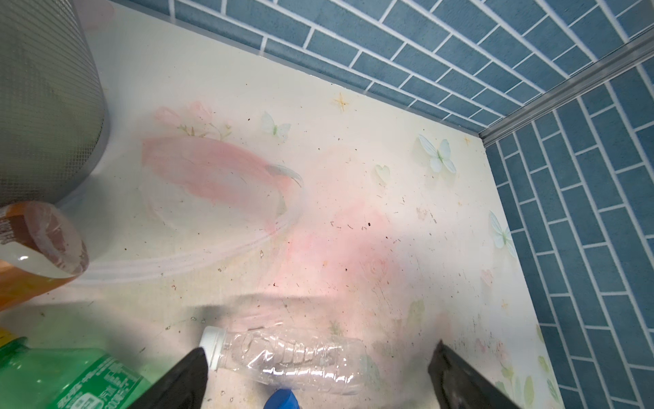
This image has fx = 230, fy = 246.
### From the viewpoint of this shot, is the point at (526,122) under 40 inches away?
Yep

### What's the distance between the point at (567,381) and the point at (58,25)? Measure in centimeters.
92.7 centimeters

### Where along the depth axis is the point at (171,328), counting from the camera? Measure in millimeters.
213 millimeters

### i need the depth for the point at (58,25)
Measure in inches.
5.7 inches

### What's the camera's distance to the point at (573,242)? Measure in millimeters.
514 millimeters

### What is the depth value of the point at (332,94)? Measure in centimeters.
39.9 centimeters

